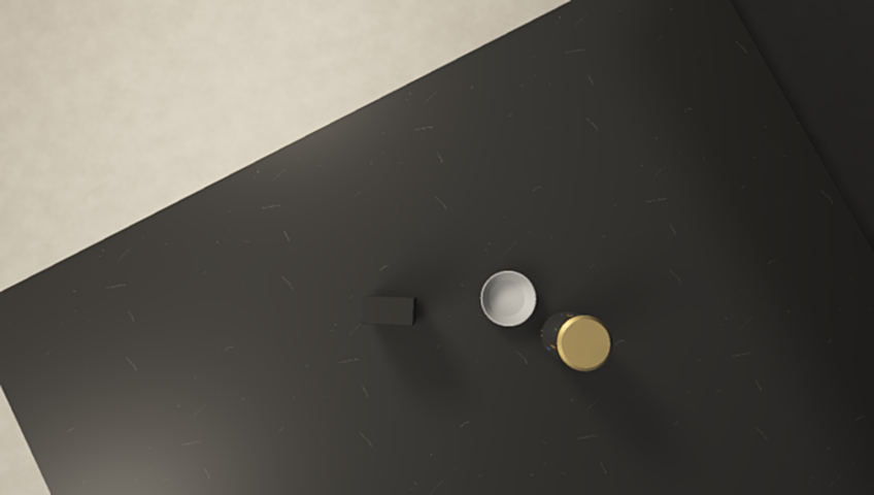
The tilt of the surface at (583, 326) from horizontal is 0°.
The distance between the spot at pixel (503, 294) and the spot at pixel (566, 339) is 14 cm.
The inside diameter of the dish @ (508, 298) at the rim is 7 cm.
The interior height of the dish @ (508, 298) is 2 cm.
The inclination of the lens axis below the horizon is 86°.
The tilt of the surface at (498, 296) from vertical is 90°.
